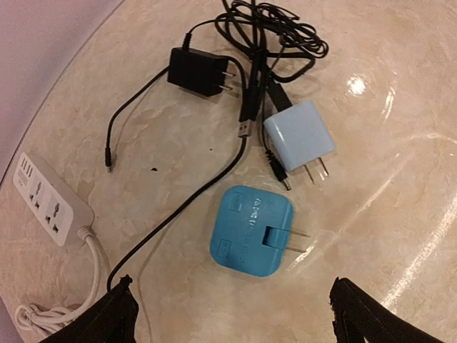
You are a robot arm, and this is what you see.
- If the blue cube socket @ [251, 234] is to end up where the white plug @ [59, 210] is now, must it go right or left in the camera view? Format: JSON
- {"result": "left"}
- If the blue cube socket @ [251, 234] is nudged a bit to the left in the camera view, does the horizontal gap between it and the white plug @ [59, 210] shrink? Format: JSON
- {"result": "yes"}
